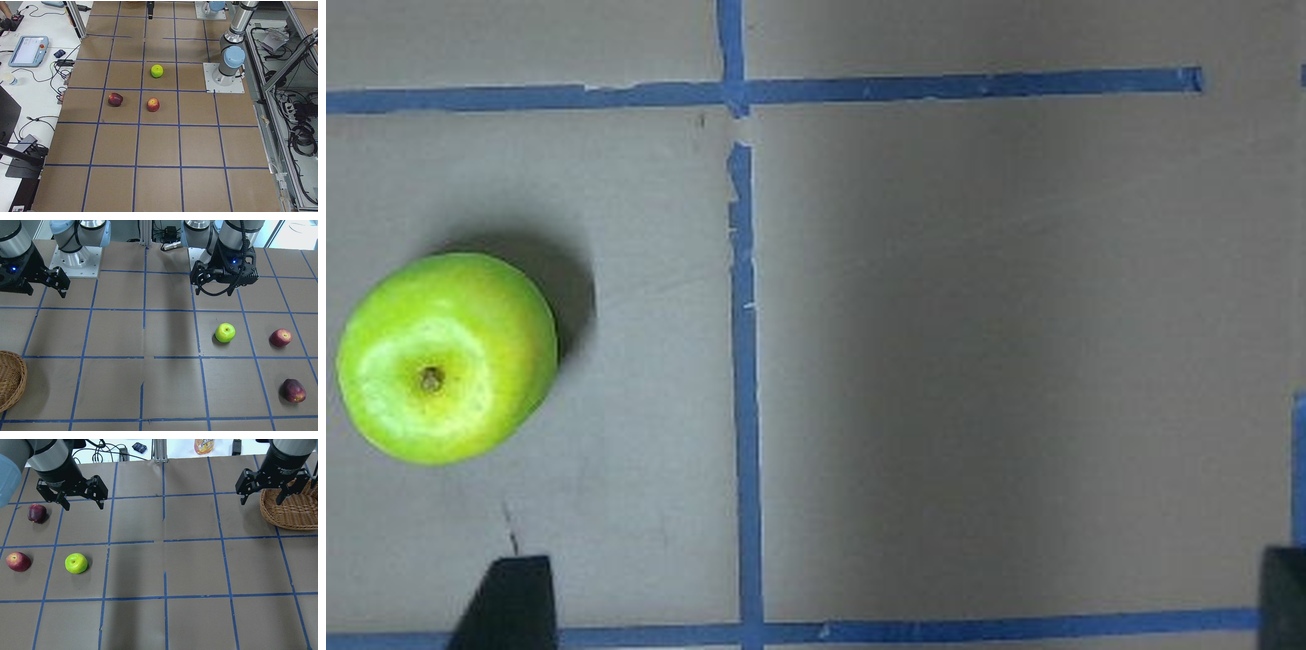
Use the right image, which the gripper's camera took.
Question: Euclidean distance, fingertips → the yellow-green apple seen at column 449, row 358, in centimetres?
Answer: Close to 30.6 cm.

